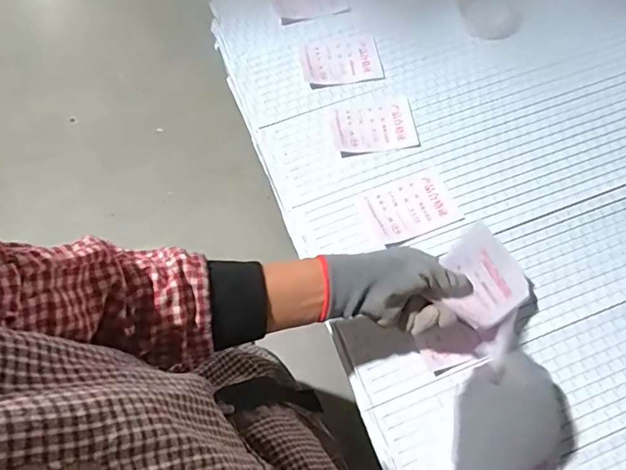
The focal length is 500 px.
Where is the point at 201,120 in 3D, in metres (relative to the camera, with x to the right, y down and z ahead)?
(-0.401, -0.411, 1.819)

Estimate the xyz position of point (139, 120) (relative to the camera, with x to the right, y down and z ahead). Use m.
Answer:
(-0.610, -0.404, 1.789)

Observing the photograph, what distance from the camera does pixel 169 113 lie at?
5.929 feet

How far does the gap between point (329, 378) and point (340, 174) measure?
0.637 metres

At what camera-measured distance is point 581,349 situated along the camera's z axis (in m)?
0.508

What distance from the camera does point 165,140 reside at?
1.771 m

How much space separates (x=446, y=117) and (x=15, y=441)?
0.565 metres

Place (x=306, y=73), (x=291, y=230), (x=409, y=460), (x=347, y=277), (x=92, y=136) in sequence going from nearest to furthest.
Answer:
(x=347, y=277), (x=409, y=460), (x=291, y=230), (x=306, y=73), (x=92, y=136)

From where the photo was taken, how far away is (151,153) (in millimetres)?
1754

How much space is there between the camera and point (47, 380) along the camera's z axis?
23.3 centimetres

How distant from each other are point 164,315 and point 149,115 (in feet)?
5.183

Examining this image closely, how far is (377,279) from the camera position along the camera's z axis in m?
0.425

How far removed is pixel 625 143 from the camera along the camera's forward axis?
1.954 feet

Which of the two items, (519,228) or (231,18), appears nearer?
(519,228)

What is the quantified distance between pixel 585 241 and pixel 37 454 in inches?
21.86

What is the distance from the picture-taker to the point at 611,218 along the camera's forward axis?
0.563 meters

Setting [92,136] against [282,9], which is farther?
[92,136]

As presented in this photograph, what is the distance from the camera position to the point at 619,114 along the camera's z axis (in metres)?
0.612

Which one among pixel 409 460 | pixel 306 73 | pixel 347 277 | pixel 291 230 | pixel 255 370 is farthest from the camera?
pixel 306 73

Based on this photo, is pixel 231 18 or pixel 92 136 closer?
pixel 231 18

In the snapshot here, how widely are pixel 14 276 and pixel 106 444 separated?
108 millimetres

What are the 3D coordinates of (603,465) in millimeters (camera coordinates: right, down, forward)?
(279, 222, 463)

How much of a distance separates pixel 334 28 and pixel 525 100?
275 mm
